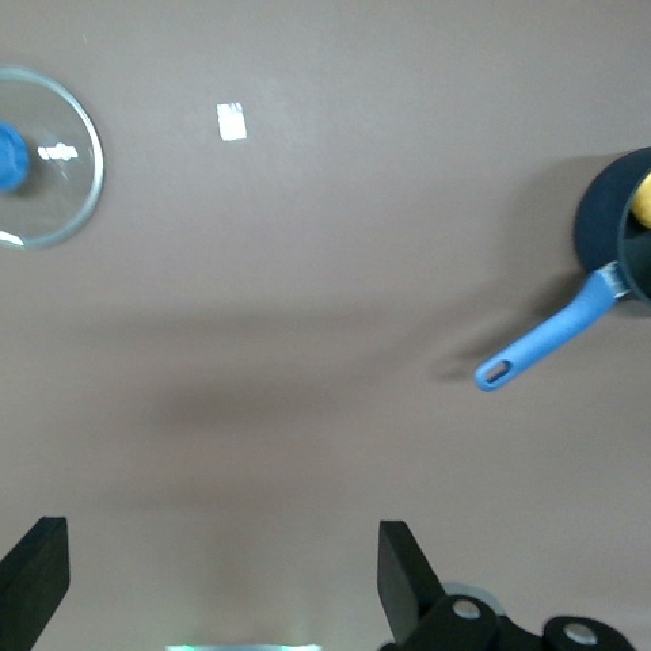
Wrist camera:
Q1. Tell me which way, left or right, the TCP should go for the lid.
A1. In this image, the lid sits on the gripper's left.

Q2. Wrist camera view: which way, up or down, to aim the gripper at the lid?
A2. In the wrist camera image, pointing straight at the lid requires the gripper to move up.

